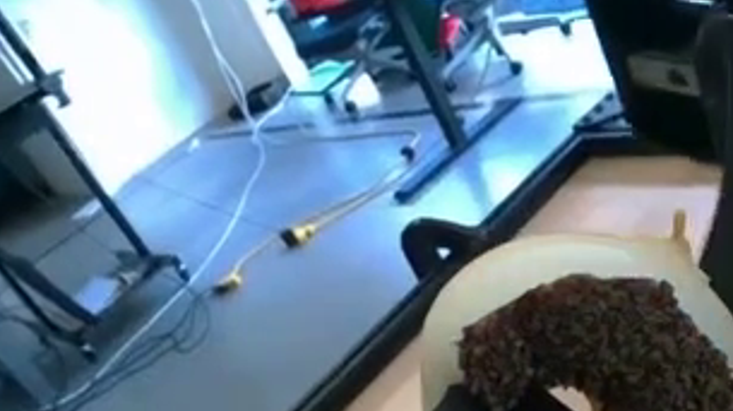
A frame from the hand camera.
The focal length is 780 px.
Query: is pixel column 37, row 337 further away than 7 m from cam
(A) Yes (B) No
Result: (B) No
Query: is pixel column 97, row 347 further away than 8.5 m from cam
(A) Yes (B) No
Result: (B) No
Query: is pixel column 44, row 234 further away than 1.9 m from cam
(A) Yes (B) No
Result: (A) Yes
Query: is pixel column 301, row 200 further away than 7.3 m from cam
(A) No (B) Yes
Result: (A) No
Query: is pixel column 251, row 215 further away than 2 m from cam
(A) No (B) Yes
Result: (B) Yes
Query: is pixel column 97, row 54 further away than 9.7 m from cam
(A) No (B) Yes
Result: (A) No
